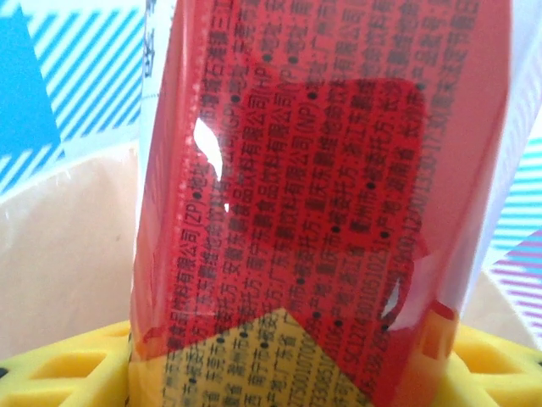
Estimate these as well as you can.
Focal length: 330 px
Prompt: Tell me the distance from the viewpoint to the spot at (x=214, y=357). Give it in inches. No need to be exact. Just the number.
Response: 2

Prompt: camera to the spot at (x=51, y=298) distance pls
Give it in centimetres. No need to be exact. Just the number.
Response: 19

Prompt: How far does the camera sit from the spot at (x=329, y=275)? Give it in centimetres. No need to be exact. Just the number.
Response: 6

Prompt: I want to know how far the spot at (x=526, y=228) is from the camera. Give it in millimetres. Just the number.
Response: 236

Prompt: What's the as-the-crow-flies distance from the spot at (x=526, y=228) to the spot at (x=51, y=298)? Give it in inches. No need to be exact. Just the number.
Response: 12

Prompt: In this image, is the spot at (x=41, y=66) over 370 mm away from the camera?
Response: nope

